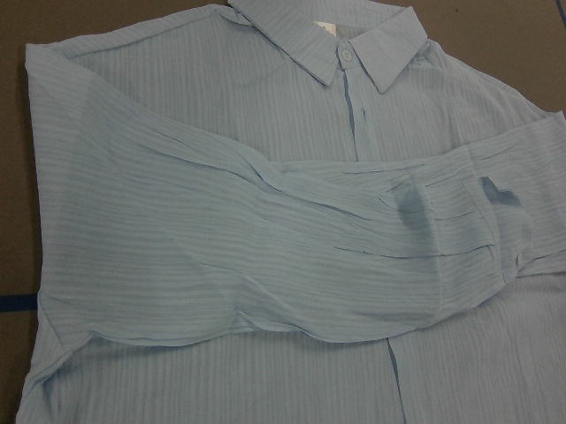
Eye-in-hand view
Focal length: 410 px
Query: For this image, determine the depth of the point at (189, 71). Use a full sentence.
Result: The photo places the point at (189, 71) at a depth of 0.347 metres.
Query: I'd like to know the distance between the point at (133, 46) and the point at (189, 71). Use a full sentence.
Result: The real-world distance between the point at (133, 46) and the point at (189, 71) is approximately 0.048 metres.
Query: From the camera's point of view, which is nearer: the point at (485, 350) or the point at (367, 23)? Use a full sentence.
Result: Between the point at (367, 23) and the point at (485, 350), the nearer to the camera turns out to be the point at (485, 350).
Query: Can you tell me whether the point at (133, 46) or the point at (535, 191) is closer to the camera? Use a full sentence.
Result: The point at (133, 46) and the point at (535, 191) differ in depth, and the closer of them is the point at (133, 46).
Query: Tell me the distance between the point at (485, 350) and the point at (535, 191). Use a full sentence.
Result: A straight line from the point at (485, 350) to the point at (535, 191) would be 0.200 metres long.
Query: depth of the point at (539, 368) relative to the point at (294, 331), how much more
Use a full sentence.
Result: The point at (539, 368) sits deeper in the scene than the point at (294, 331), by 0.069 metres.
Query: Distance between the point at (294, 331) and the point at (539, 368) please
Use a full sentence.
Result: The real-world distance between the point at (294, 331) and the point at (539, 368) is approximately 0.245 metres.
